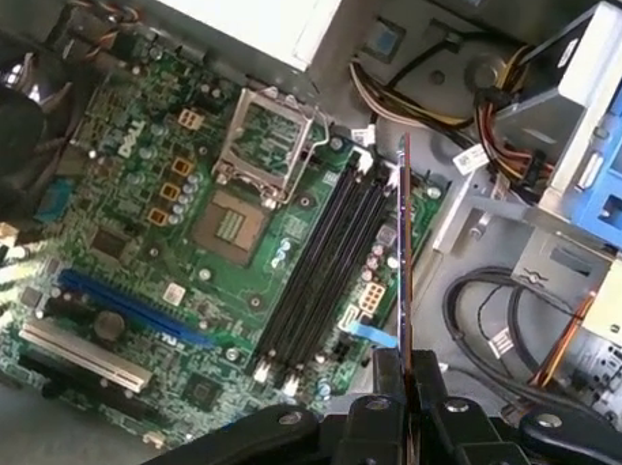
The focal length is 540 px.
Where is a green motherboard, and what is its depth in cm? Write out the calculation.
Position in the image: (147, 238)
Edges: (131, 431), (284, 100)
Apparent size = sqrt((284 - 131)^2 + (431 - 100)^2) = 365 px
True size: about 24.6 cm
Depth = focal length * true size / apparent size = 540 * 24.6 / 365 = 36.4 cm
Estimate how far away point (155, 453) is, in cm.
35.8
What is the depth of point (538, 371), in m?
0.328
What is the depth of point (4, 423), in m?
0.324
